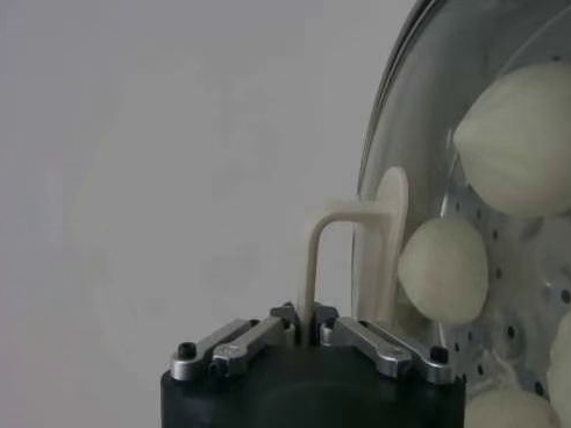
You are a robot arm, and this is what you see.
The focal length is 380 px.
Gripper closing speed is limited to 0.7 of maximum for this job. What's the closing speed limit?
0.7 of maximum

Please tell me the depth of the buns at (536, 134) as seen from the camera. Write numbers in words.
six inches

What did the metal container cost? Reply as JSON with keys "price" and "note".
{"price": null, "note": "can't tell from the photo"}

Need the farther of the point at (186, 27) and the spot at (402, 151) from the camera.
the point at (186, 27)

Give the depth of the point at (40, 319) relative to the camera. Write numbers in words.
eighteen inches

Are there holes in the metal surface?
Yes, the metal surface has small holes in it.

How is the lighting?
The lighting is rather dim and greyish.

